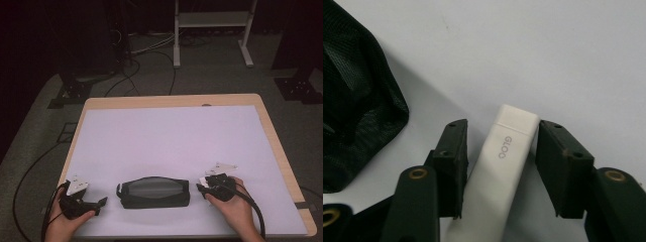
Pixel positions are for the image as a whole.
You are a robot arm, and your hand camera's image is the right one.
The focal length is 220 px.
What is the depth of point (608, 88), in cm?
12.6
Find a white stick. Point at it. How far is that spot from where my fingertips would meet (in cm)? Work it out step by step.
Where the fingertips would meet: pixel (498, 137), depth: about 11.2 cm
White stick: pixel (505, 156), depth: about 8.3 cm
Forward = object depth - fingertip depth = 8.3 - 11.2 = -2.9 cm
Right of the fingertips: about 0.0 cm
Down from the fingertips: about 0.5 cm
Straight-line distance = sqrt(forward^2 + right^2 + down^2) = sqrt((-2.9)^2 + 0.0^2 + 0.5^2) = 2.9 cm
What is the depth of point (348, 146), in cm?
9.1
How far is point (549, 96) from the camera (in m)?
0.125
